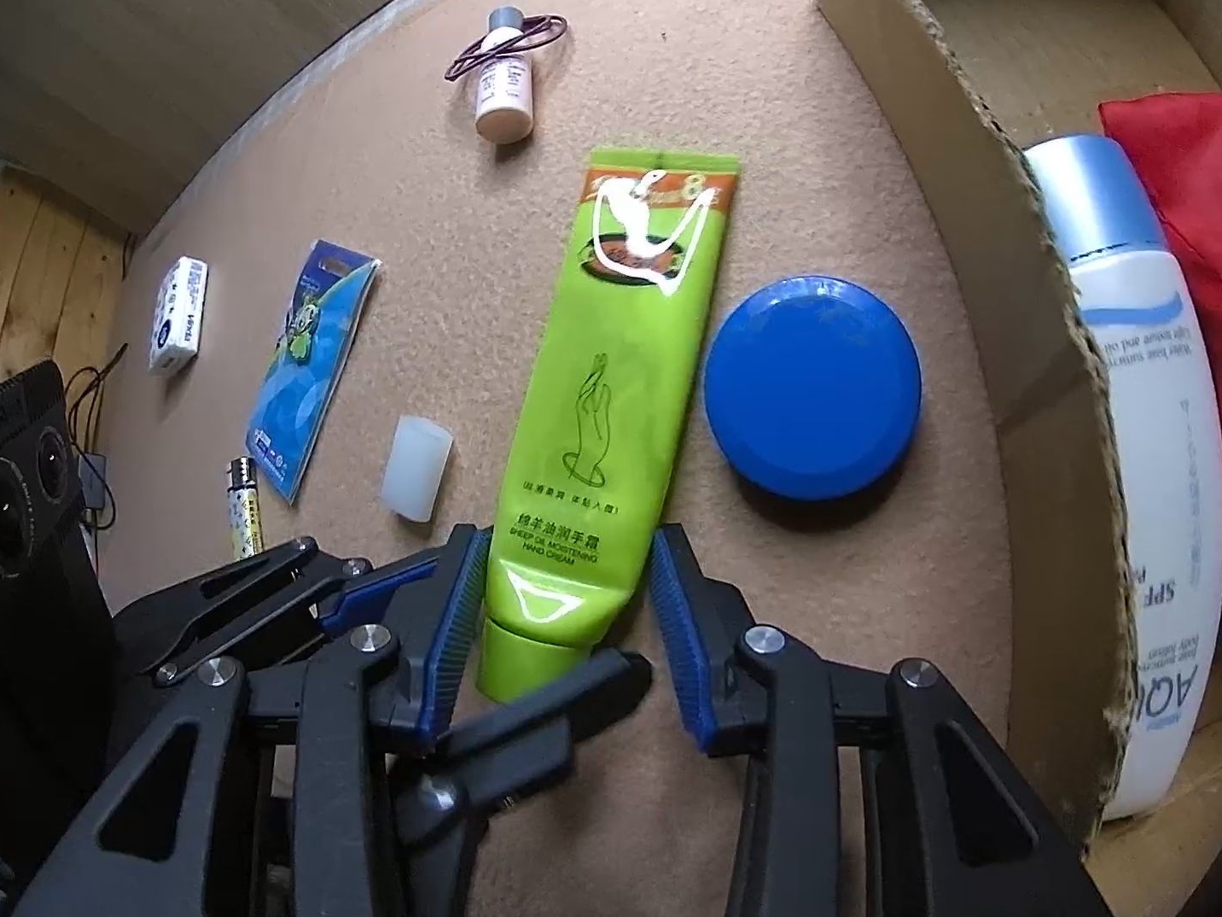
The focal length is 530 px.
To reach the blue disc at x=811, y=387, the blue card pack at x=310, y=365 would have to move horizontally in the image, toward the right.
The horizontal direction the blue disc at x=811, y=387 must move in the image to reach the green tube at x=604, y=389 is left.
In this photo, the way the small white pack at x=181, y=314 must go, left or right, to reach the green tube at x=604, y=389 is right.
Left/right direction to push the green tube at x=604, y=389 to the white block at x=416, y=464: left.
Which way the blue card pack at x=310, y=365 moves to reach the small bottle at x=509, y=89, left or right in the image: right.
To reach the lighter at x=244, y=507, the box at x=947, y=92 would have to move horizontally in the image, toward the left.
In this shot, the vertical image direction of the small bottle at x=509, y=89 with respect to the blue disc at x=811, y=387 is up.
